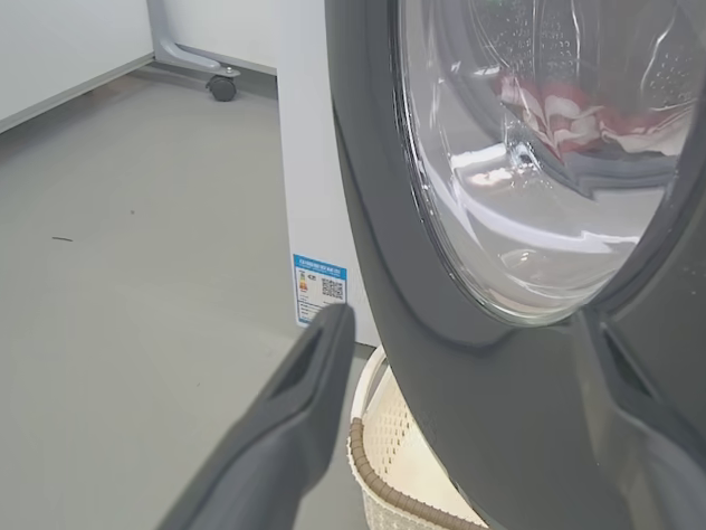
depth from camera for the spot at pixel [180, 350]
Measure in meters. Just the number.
0.738
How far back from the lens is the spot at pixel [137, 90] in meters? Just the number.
1.387
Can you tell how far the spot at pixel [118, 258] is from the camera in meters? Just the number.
0.883
